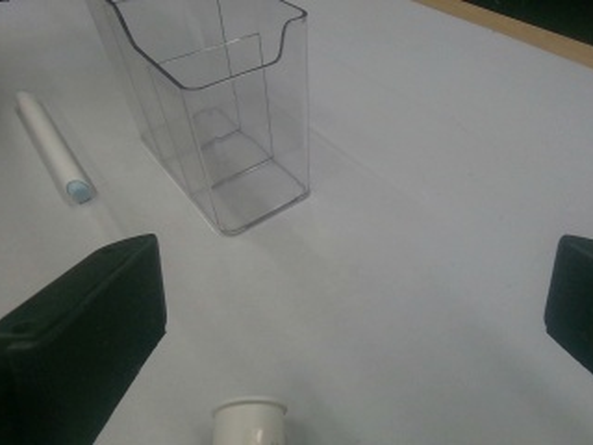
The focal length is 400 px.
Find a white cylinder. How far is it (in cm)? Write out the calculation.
Pixel: (249, 416)
Edges: (215, 420), (282, 420)
Size in the image = 282 − 215 = 67 px
Real size ≈ 2.2 cm
Distance from the camera = focal length × real size ÷ size in the image = 400 × 2.2 ÷ 67 = 13.1 cm
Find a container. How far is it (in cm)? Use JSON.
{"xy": [208, 54], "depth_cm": 19.3}
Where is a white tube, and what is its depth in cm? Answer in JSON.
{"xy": [67, 171], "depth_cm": 24.2}
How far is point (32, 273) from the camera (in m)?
0.201
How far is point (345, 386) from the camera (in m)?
0.163
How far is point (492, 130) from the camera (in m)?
0.288
